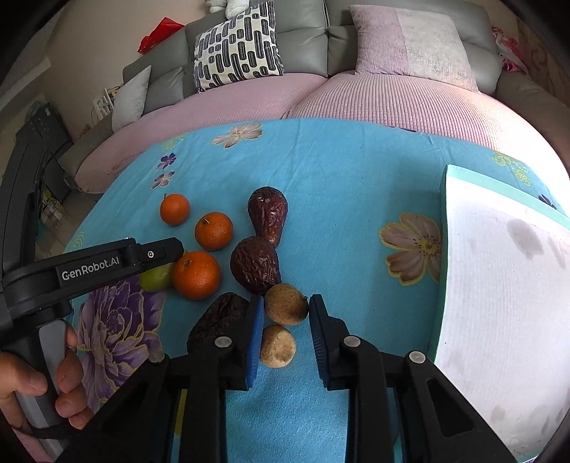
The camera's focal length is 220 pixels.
closest between the spot at pixel column 225, row 62 and the spot at pixel column 330, row 154: The spot at pixel column 330, row 154.
real distance the spot at pixel column 395, row 375 to the spot at pixel column 308, row 89: 73.1 cm.
the spot at pixel column 395, row 375 camera range: 6.4 cm.
direct distance the spot at pixel column 330, row 154–the spot at pixel column 407, row 352: 21.8 cm.
the spot at pixel column 106, row 273 distance to camera: 7.9 cm.
camera range to the spot at pixel column 249, row 289: 14.7 cm.
